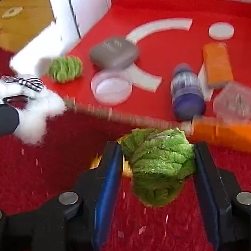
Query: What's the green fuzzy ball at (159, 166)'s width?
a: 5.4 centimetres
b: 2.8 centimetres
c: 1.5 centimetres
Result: b
